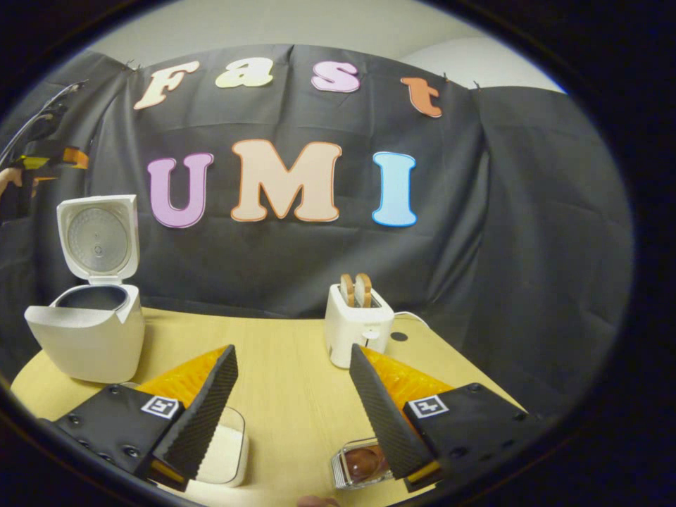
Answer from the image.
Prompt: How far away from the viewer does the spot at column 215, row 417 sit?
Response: 2.8 inches.

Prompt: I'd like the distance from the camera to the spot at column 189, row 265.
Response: 26.1 inches.

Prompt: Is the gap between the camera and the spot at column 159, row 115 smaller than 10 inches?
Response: No.

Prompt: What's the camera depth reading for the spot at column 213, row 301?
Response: 28.0 inches.

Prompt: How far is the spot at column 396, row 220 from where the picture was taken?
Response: 31.0 inches.

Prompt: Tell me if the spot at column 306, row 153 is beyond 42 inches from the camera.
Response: No.

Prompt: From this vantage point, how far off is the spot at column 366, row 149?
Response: 28.6 inches.

